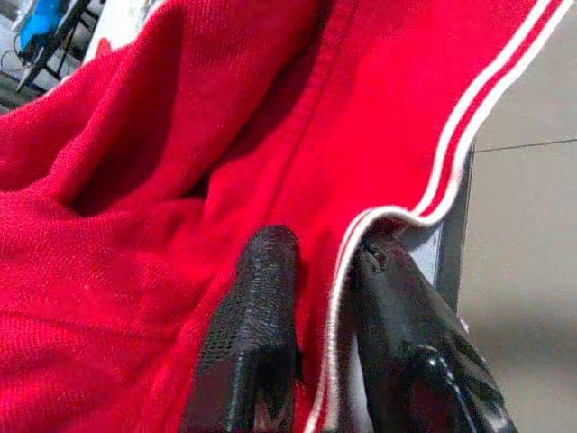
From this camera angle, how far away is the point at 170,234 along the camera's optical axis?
0.114 meters

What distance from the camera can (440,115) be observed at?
0.312 ft

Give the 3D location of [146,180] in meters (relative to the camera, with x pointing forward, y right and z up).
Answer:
(0.116, -0.046, 0.011)

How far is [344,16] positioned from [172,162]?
0.076m

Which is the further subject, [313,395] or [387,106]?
[387,106]

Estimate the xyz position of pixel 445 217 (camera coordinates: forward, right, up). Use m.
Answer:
(0.090, 0.039, 0.000)

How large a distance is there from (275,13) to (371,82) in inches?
1.44

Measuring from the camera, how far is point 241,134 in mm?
128

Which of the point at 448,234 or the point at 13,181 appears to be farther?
the point at 13,181

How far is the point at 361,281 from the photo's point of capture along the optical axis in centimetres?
7.8

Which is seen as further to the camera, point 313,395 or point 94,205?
point 94,205

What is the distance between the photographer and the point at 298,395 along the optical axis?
0.082 metres

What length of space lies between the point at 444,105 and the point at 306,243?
53 millimetres

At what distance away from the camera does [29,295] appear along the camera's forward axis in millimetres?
91

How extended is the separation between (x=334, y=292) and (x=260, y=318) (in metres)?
0.025

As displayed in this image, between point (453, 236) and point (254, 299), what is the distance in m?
0.054

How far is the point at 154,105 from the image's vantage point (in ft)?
0.362

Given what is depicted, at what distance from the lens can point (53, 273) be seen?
94 millimetres

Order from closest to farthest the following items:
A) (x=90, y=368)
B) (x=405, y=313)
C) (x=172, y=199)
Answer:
(x=405, y=313) < (x=90, y=368) < (x=172, y=199)

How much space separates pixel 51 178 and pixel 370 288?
9.6 centimetres

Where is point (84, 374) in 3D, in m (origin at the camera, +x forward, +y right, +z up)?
(0.088, -0.050, -0.039)

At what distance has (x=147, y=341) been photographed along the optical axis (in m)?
0.095

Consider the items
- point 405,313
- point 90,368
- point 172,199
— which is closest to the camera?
point 405,313
